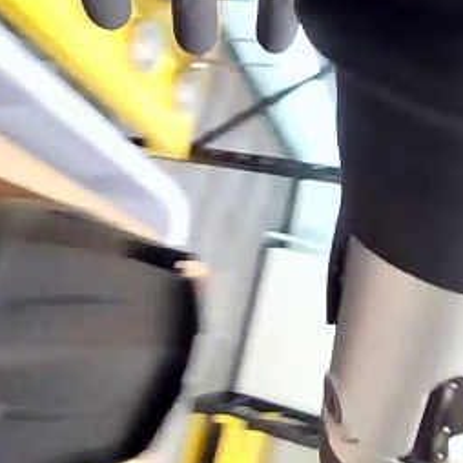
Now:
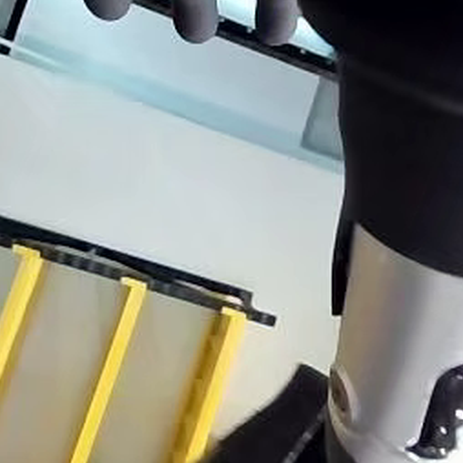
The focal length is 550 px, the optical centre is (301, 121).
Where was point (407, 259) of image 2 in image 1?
on the gripper
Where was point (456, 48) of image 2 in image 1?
on the gripper
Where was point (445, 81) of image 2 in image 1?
on the gripper
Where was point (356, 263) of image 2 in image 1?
on the gripper
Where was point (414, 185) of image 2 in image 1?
on the gripper
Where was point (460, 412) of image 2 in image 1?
on the gripper
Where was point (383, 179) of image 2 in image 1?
on the gripper
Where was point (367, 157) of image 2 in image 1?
on the gripper
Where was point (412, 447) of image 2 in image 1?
on the gripper
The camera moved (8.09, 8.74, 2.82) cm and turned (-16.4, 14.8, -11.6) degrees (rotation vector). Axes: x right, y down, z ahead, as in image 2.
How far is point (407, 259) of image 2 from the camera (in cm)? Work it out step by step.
Same point in image 1: it moves with the camera, so can't triangulate
Estimated depth ≈ 8.5 cm
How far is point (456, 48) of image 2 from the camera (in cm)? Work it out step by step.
Same point in image 1: it moves with the camera, so can't triangulate
Estimated depth ≈ 6.2 cm
